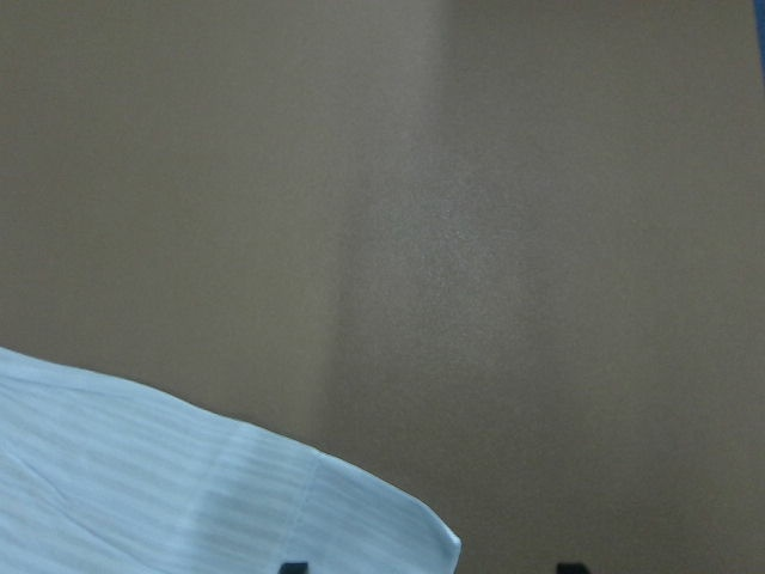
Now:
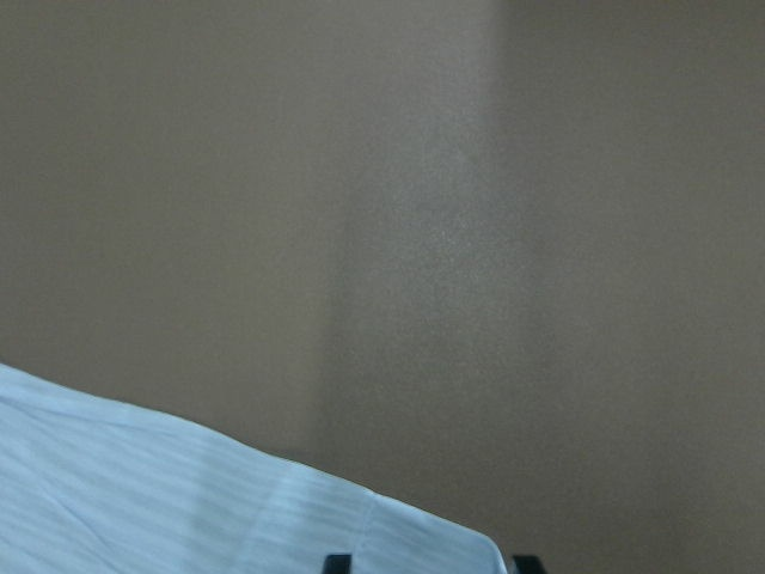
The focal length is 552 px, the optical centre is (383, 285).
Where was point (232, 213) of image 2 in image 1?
[191, 189]
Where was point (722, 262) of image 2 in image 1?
[660, 232]
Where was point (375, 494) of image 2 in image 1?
[320, 451]
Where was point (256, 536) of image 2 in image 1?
[206, 490]
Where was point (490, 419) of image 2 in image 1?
[431, 381]
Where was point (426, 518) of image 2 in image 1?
[367, 473]
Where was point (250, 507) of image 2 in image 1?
[201, 464]
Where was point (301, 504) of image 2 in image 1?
[251, 461]
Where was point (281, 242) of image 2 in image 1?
[237, 216]
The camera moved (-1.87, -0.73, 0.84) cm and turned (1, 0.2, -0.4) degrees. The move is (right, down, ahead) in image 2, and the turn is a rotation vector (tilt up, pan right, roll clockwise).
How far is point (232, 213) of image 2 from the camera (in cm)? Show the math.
In image 1: (191, 189)
Lens distortion: small
Without the rotation = (191, 189) rotated by (-1, -0.2, 0.4) degrees = (190, 197)
Disparity in x = 190 - 232 = -42 px
Pixels from centre = 190 - 383 = -193 px
Depth = (focal length * move right - pixels from centre * move ahead) / disparity = (552 * (-1.87) - (-193) * 0.84) / (-42) = (-1032.24 - (-162.12)) / (-42) = -870.12 / (-42) = 20.7 cm
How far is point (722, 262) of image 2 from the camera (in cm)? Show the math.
In image 1: (660, 232)
Lens distortion: small
Without the rotation = (660, 232) rotated by (-1, -0.2, 0.4) degrees = (658, 244)
Disparity in x = 658 - 722 = -64 px
Pixels from centre = 658 - 383 = 275 px
Depth = (focal length * move right - pixels from centre * move ahead) / disparity = (552 * (-1.87) - 275 * 0.84) / (-64) = (-1032.24 - 231) / (-64) = -1263.24 / (-64) = 19.7 cm
